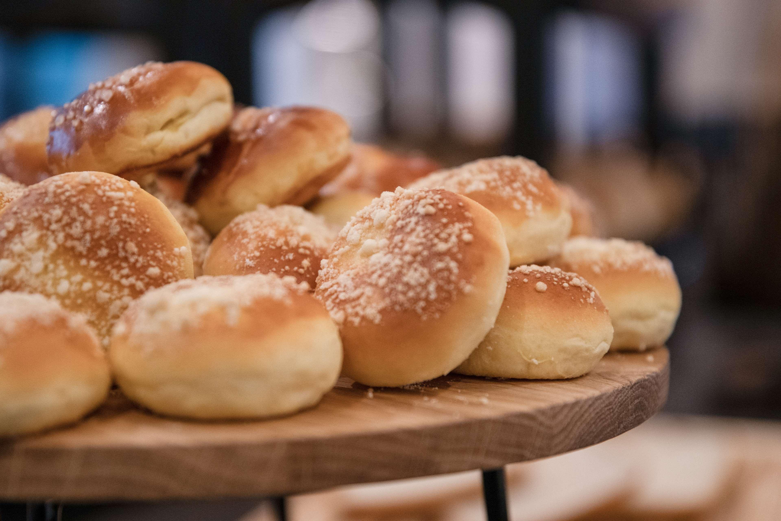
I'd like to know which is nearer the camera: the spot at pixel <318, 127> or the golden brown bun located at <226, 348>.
The golden brown bun located at <226, 348>.
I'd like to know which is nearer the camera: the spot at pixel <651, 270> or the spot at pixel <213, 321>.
The spot at pixel <213, 321>.
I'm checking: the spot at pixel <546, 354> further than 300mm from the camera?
Yes.
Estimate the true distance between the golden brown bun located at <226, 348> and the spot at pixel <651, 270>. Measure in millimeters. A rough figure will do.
About 263mm.
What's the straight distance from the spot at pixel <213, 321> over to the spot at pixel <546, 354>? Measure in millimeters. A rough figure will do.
About 157mm.
